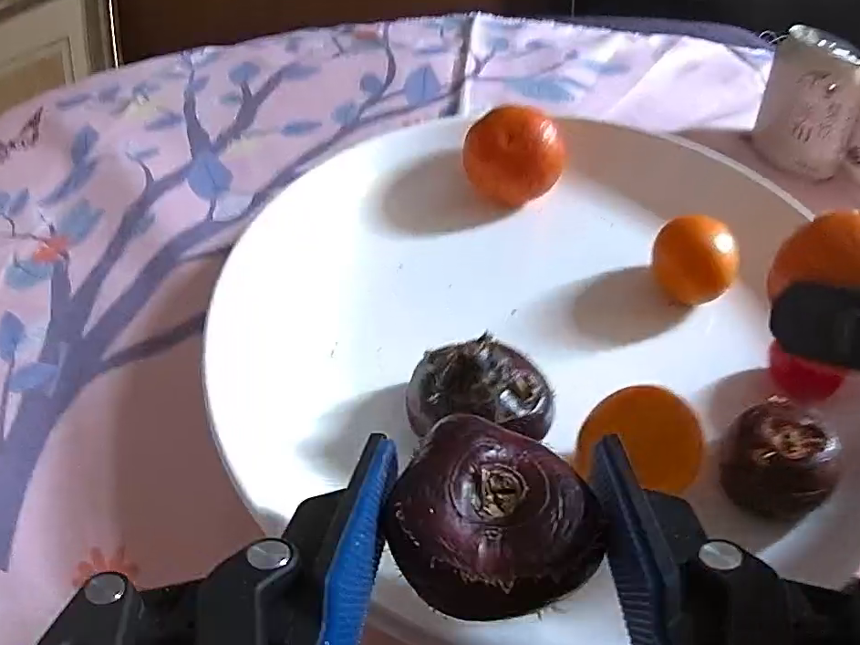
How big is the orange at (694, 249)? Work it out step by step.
True size: about 3.5 cm
Endpoints: (694, 215), (694, 304)
Size in pixels = 304 - 215 = 89 px
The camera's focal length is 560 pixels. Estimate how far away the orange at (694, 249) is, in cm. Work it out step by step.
Depth = focal length * true size / size in pixels = 560 * 3.5 / 89 = 22.0 cm
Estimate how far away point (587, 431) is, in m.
0.149
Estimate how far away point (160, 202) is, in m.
0.266
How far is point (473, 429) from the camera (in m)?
0.115
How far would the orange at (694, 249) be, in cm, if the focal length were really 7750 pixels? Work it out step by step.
Depth = focal length * true size / size in pixels = 7750 * 3.5 / 89 = 304.8 cm
